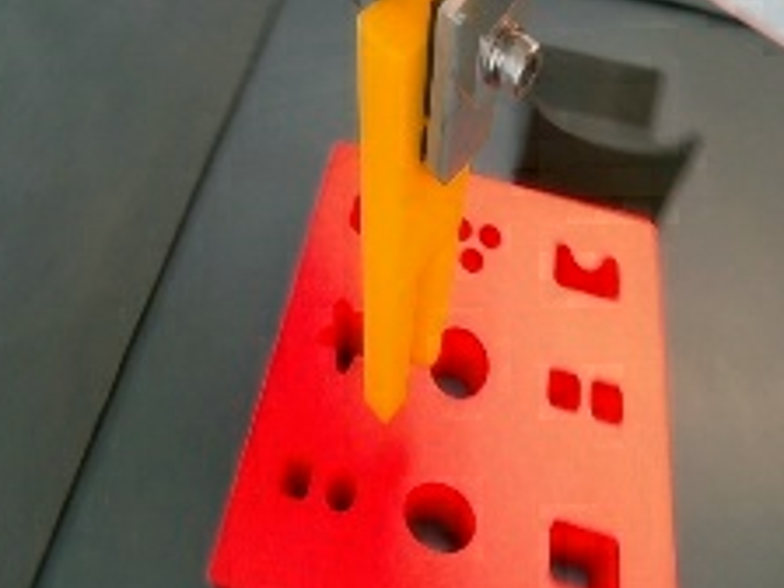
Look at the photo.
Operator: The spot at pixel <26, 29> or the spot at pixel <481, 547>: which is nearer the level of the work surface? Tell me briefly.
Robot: The spot at pixel <481, 547> is lower.
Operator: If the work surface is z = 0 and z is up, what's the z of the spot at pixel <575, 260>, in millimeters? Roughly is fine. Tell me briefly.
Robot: Its height is 47 mm.
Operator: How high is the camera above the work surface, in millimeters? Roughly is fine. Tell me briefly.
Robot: The camera is at 344 mm.
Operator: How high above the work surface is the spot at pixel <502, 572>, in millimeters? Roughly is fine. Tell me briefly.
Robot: It's 47 mm up.
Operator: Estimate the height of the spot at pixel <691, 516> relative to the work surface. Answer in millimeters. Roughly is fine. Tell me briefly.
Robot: It's 0 mm up.
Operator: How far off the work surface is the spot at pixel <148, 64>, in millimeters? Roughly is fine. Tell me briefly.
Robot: Its height is 58 mm.
